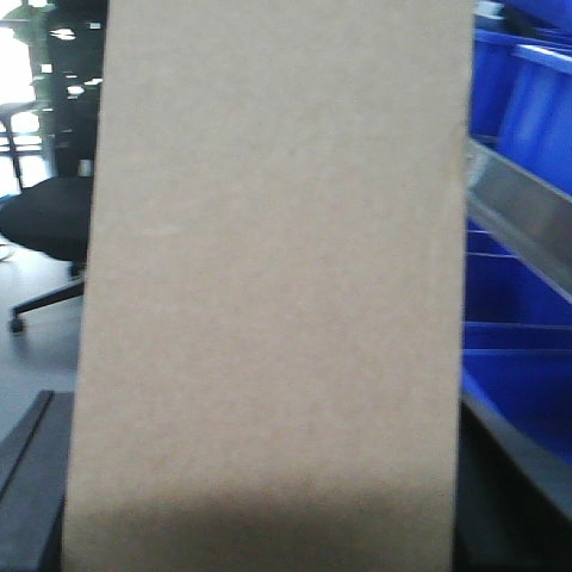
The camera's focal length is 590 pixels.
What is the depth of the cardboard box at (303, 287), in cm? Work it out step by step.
Real span: about 4.8 cm
Opposite edges: (87, 279), (462, 293)
Span in pixels = sqrt((462 - 87)^2 + (293 - 279)^2) = 375 px
Depth = focal length * real span / span in pixels = 590 * 4.8 / 375 = 7.6 cm
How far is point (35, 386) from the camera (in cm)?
153.5
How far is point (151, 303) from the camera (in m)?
0.074
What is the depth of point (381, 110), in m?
0.076
